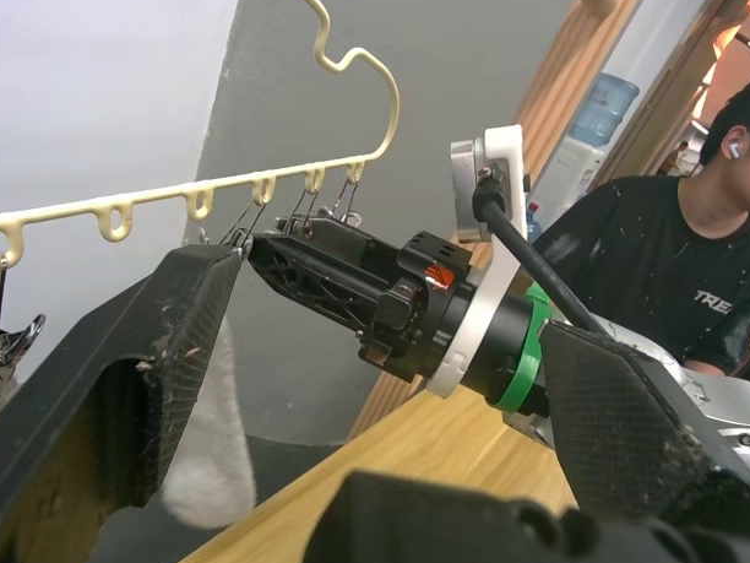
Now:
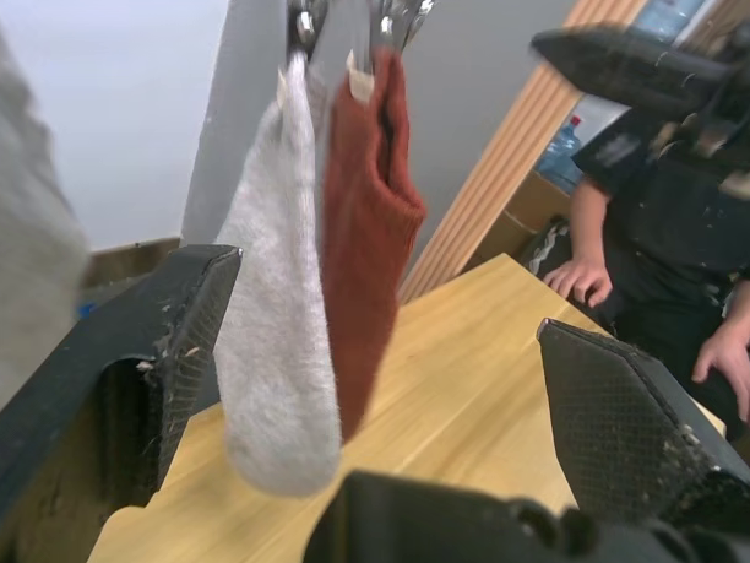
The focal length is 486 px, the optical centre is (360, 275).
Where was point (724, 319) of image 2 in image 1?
hidden
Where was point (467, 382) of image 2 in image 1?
hidden
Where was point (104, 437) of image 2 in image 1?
on the gripper
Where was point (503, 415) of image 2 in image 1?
hidden
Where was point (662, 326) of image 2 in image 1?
hidden
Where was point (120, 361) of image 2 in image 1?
on the gripper
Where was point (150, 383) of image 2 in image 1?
on the gripper
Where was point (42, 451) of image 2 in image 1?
on the gripper
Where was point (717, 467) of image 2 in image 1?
on the gripper
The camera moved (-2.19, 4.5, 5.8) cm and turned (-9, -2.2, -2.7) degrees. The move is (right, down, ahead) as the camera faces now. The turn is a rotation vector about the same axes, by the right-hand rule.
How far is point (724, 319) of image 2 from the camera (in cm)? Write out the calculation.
Match in image 1: hidden, so can't triangulate
Depth by eye ~ 88.6 cm
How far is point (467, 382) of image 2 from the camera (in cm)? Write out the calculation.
Match in image 1: hidden, so can't triangulate
Depth by eye ~ 44.4 cm
